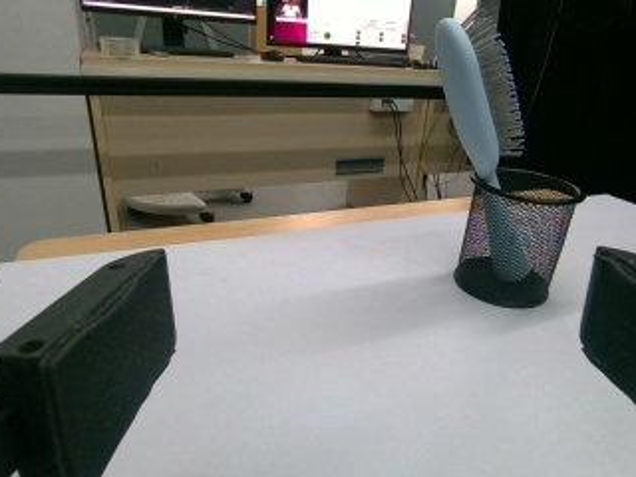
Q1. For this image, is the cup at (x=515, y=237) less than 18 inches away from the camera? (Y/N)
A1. Y.

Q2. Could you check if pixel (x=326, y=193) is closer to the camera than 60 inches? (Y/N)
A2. N.

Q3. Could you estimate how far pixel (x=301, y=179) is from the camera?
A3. Around 64.5 inches.

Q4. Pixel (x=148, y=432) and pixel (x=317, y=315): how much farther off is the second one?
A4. Around 4.2 inches.

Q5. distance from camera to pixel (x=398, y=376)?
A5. Around 10.9 inches.

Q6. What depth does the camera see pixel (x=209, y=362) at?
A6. Around 11.0 inches.

